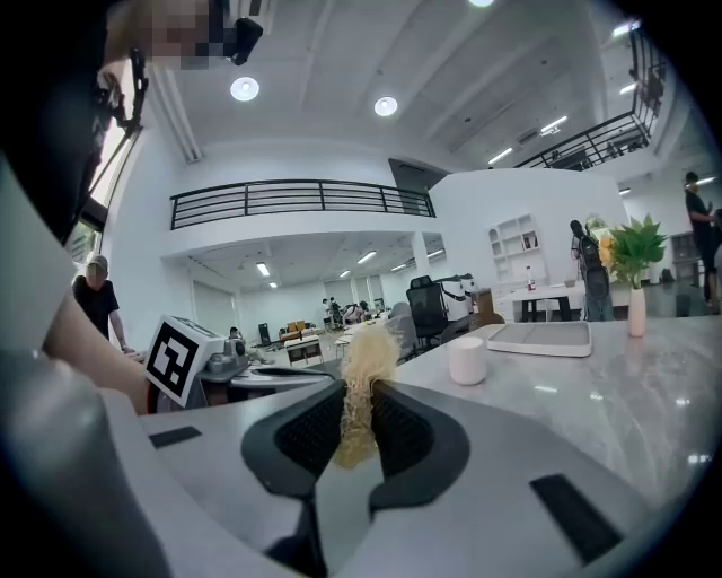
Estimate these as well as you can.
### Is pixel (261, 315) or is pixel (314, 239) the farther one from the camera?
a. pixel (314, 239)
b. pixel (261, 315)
b.

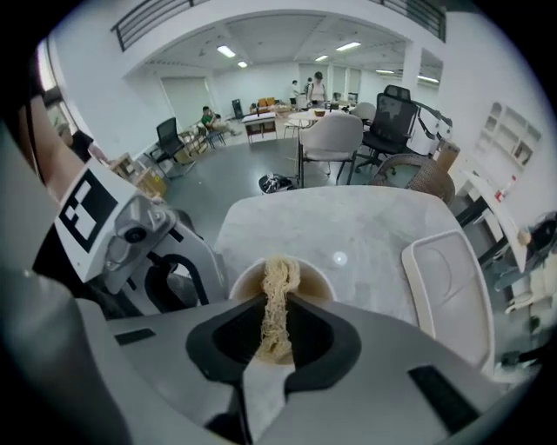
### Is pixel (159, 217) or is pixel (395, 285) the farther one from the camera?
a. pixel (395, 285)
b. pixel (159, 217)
a.

